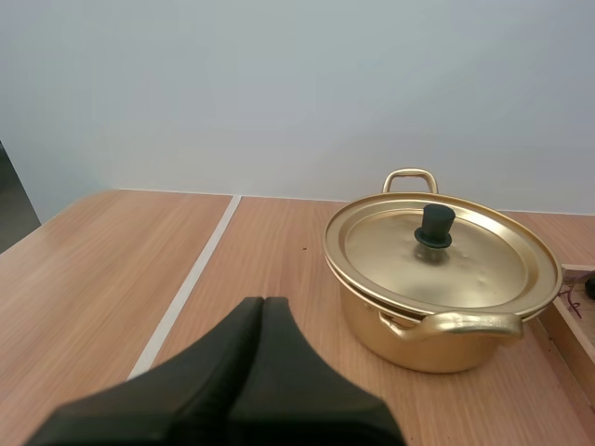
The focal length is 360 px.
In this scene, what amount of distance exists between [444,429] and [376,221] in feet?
0.530

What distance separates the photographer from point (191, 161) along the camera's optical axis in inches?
19.37

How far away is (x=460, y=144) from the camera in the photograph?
440 mm

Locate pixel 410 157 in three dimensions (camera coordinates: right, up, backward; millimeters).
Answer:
(134, 82, -456)

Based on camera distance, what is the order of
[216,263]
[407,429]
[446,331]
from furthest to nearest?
[216,263]
[407,429]
[446,331]

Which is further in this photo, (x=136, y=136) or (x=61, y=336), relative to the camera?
(x=136, y=136)

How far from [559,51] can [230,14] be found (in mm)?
356

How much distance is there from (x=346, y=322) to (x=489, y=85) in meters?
0.311

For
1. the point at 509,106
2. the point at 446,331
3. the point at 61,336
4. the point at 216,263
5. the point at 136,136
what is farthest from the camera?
the point at 136,136

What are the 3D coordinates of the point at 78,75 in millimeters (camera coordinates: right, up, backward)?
(-281, 183, -445)

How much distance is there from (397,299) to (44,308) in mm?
300

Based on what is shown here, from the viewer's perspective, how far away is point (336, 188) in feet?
1.604

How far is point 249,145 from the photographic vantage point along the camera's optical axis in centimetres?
47.1

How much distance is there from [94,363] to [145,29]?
0.358 m

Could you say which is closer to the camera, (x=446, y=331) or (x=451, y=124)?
(x=446, y=331)

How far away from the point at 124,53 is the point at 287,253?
1.012 ft

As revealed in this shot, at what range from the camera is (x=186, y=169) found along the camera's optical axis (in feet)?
1.637

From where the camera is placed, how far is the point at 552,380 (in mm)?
257

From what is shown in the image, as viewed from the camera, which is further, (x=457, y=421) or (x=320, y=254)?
(x=320, y=254)

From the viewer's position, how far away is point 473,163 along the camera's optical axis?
0.450 metres

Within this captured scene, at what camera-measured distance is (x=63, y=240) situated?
407 millimetres

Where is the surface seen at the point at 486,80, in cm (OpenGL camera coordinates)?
(20.4, 15.9, -40.1)

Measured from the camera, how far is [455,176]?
46.2cm
